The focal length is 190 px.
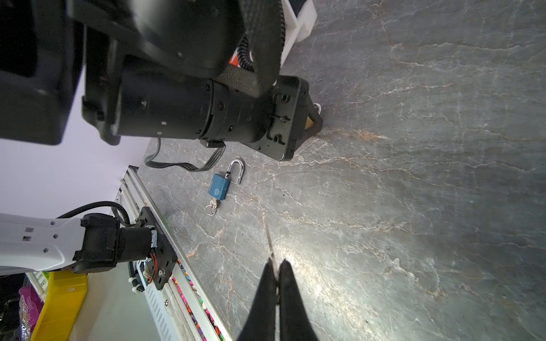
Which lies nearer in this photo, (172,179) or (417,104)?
(417,104)

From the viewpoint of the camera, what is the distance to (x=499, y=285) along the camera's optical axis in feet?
0.458

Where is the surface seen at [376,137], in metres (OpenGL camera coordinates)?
(0.110, 0.027, -0.210)

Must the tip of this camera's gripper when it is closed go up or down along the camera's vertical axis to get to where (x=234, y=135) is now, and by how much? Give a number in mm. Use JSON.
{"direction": "up", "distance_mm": 72}

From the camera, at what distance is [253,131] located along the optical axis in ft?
0.534

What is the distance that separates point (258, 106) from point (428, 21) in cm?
21.0

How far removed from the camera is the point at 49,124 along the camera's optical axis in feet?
0.280

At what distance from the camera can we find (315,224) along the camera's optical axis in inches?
8.98

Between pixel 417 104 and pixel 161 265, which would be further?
pixel 161 265

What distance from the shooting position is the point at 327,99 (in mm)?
256

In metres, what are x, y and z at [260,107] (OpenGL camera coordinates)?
(-0.013, 0.044, -0.158)

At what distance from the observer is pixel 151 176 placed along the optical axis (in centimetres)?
51.6

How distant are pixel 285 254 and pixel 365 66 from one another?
0.241 metres

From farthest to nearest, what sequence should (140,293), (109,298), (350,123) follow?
(109,298) → (140,293) → (350,123)

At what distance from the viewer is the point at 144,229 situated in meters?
0.399

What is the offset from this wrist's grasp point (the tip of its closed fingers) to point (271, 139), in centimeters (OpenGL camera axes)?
(-0.3, 7.1, -7.7)

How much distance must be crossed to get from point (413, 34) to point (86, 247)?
52.4 cm

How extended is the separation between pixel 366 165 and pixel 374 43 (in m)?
0.144

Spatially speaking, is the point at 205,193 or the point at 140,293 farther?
the point at 140,293

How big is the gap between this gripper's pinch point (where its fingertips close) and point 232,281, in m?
0.226

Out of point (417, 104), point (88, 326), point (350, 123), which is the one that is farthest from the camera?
point (88, 326)

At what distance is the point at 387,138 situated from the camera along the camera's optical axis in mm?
204

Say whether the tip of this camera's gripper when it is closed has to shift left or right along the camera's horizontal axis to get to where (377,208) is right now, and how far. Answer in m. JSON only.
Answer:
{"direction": "right", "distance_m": 0.104}

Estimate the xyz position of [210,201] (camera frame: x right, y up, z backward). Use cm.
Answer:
(-12.2, -6.4, -35.2)

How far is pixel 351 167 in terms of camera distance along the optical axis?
0.218 m

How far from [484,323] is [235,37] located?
0.791 ft

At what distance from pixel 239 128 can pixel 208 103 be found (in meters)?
0.032
